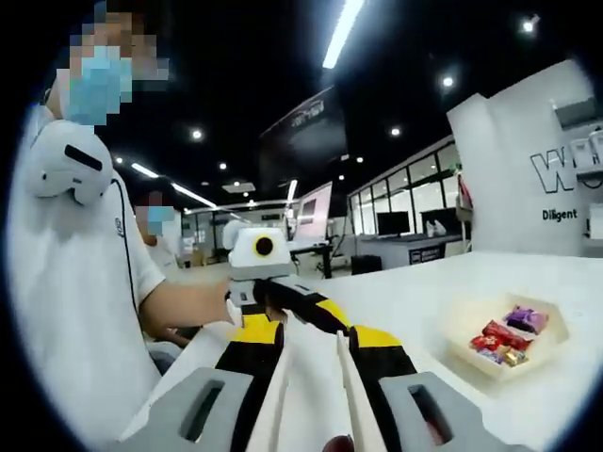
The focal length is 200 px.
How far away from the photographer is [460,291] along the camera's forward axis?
0.379 meters

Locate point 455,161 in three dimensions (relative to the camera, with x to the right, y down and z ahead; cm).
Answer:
(274.2, -143.4, 293.9)

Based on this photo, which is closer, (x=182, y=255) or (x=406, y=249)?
(x=406, y=249)

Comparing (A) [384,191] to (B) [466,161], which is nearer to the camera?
(B) [466,161]

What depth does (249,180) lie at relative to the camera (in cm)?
510.0

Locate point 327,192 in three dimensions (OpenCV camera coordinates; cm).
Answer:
(5.9, -18.1, 82.4)

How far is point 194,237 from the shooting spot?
16.668ft

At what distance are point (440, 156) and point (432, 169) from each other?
368 millimetres

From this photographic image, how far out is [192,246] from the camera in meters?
5.076

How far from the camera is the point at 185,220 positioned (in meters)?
5.048

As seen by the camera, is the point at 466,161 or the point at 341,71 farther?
the point at 466,161

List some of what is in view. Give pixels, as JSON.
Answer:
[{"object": "white shirt", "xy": [66, 311]}, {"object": "packets", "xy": [504, 337]}, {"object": "tray", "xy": [556, 334]}]

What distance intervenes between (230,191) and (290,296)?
5647 mm

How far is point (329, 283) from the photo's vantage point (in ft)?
2.104

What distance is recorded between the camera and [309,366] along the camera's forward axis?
21.6 centimetres

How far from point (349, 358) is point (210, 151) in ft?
13.947

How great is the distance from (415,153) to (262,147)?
4.227m

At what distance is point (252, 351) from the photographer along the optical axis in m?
0.070
